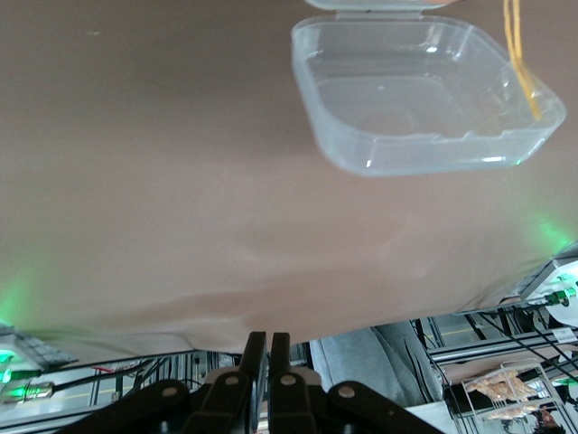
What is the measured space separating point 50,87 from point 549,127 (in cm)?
37.1

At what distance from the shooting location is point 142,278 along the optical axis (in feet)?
1.418

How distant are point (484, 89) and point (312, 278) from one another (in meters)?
0.333

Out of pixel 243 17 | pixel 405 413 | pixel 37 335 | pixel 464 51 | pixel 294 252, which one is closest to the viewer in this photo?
pixel 405 413

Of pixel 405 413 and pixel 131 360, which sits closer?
pixel 405 413

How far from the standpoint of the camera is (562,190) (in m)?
0.440

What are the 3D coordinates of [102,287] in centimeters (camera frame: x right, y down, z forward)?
(-23.7, 8.3, 43.6)

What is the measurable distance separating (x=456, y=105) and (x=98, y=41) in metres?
0.262

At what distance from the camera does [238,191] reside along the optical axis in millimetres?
334

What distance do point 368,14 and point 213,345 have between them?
63.5cm

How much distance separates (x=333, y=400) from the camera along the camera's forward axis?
0.107 meters

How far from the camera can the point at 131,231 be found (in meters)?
0.354

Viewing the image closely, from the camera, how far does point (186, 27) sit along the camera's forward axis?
20.7cm

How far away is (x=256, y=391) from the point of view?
0.433 feet

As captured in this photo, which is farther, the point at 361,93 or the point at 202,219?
the point at 202,219

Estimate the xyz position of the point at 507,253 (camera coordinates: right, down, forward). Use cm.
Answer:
(35.9, 5.4, 57.9)

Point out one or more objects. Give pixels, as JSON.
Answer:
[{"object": "lid", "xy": [381, 4]}]

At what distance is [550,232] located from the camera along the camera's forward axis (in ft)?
1.771
